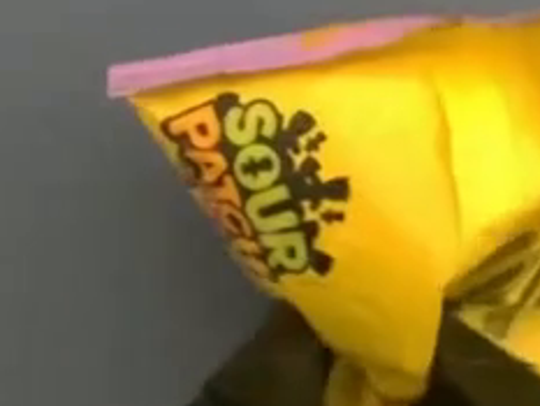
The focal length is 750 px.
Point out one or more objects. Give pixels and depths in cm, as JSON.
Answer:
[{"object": "yellow square packet", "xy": [432, 191], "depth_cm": 7.5}]

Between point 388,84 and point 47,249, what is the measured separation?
2.28 inches

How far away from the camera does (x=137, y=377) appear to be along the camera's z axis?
0.109 meters

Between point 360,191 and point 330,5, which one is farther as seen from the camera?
point 330,5

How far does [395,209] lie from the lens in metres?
0.076

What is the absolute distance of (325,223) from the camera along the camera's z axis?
0.077 meters

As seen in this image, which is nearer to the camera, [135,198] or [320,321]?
[320,321]

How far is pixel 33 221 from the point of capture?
0.356 ft

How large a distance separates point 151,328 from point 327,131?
4.8 cm

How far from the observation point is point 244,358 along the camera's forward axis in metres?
0.081

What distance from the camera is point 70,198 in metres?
0.108

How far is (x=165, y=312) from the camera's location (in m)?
0.109

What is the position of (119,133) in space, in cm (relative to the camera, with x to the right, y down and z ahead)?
(-2.1, -1.0, 10.8)

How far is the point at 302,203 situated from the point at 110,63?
0.045 metres

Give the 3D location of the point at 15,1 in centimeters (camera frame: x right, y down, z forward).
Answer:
(-3.6, -2.9, 10.7)

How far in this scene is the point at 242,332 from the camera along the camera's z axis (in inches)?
4.28

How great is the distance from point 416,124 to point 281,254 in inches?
0.76
